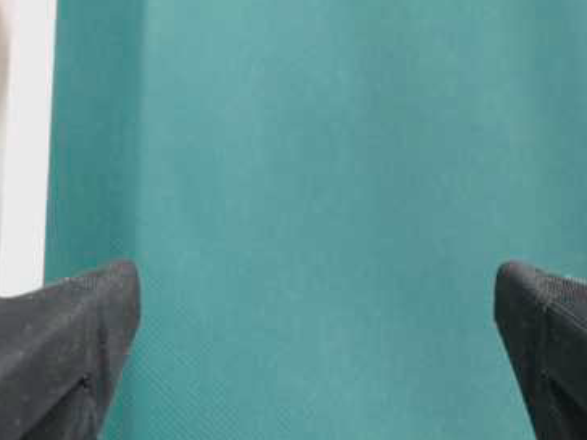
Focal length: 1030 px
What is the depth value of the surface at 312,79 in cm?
Around 29.8 centimetres
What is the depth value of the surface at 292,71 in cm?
Around 29.9 centimetres
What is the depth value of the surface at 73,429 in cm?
Around 14.0 centimetres
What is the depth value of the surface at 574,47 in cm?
Around 29.6 centimetres
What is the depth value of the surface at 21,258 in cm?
Around 24.6 centimetres
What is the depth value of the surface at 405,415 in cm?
Around 26.9 centimetres
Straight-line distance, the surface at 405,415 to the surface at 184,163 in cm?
Around 9.4 centimetres
